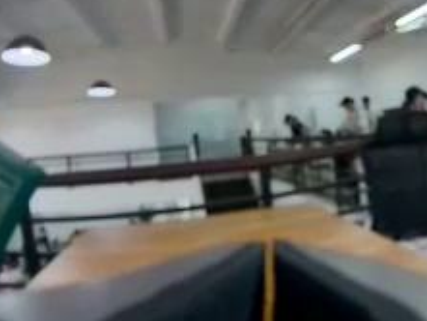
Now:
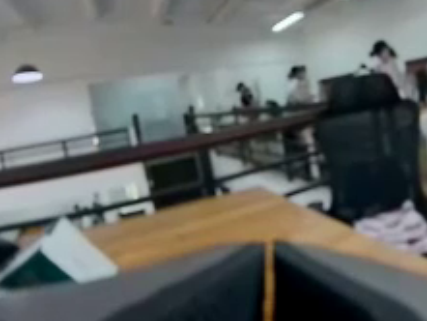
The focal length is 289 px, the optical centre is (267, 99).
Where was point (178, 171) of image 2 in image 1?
[232, 187]
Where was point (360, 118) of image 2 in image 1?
[406, 151]
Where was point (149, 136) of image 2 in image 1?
[207, 154]
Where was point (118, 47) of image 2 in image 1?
[185, 70]
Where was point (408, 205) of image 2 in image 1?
out of view
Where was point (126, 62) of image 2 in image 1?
[191, 85]
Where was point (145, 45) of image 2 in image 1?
[210, 70]
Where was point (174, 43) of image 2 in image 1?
[237, 69]
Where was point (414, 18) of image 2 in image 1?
out of view
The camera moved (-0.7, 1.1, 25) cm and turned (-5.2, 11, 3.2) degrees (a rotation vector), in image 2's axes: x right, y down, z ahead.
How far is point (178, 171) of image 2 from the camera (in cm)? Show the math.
Match in image 1: (232, 187)
Lens distortion: small
Corrected for the turn = (232, 187) rotated by (5.2, -11, -3.2) degrees = (180, 165)
Parallax in y = 165 − 171 = -6 px, too small to triangulate
Estimated depth ≈ 551.3 cm
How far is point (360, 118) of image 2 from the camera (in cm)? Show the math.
Match in image 1: (406, 151)
Lens distortion: too large to triangulate
Estimated depth ≈ 133.2 cm
